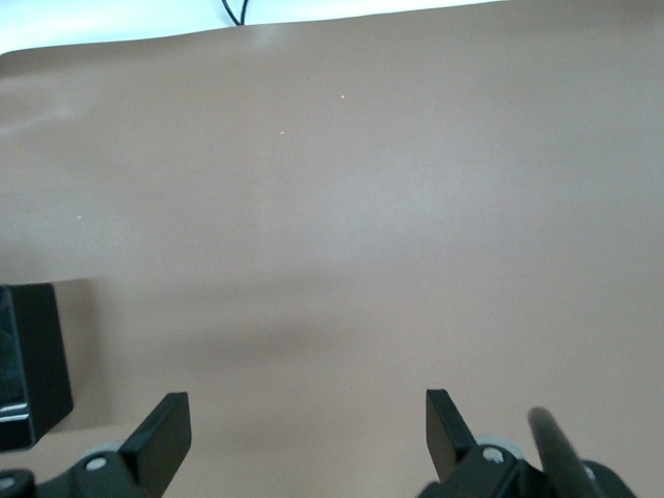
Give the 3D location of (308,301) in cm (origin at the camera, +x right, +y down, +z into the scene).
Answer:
(-4.3, 8.4, 66.7)

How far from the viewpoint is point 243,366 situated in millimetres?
672

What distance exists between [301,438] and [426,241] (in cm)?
39.3

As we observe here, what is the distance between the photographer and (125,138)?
0.659 metres

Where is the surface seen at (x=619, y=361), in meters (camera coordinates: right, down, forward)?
(0.477, 0.186, 0.665)

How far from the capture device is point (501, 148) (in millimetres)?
653

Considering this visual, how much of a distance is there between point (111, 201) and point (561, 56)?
2.548 feet

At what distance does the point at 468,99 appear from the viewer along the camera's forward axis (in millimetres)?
651

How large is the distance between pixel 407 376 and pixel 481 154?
387 mm

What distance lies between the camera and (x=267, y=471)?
679 millimetres

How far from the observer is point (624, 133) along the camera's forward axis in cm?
65.0

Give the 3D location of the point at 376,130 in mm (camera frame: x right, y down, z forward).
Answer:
(68, -196, 654)

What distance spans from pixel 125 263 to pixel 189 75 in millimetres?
328

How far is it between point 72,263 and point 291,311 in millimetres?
377

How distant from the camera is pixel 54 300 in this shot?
0.656 meters

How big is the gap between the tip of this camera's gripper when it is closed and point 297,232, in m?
0.509

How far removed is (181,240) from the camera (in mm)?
665

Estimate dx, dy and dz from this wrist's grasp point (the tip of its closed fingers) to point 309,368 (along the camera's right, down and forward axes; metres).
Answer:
(-0.031, 0.138, 0.507)

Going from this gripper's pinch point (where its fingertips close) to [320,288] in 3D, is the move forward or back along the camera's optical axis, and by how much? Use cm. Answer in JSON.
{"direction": "forward", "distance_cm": 50.2}

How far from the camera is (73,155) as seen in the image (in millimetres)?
661

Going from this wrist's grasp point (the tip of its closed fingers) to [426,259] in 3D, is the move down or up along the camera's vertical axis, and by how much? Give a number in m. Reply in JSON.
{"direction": "up", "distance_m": 0.044}
